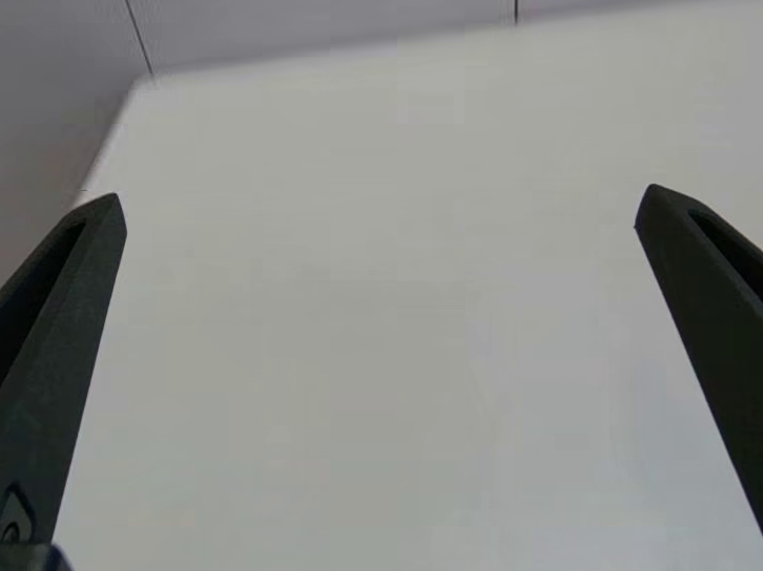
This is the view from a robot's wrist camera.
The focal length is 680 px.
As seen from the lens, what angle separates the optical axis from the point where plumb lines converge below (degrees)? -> 47
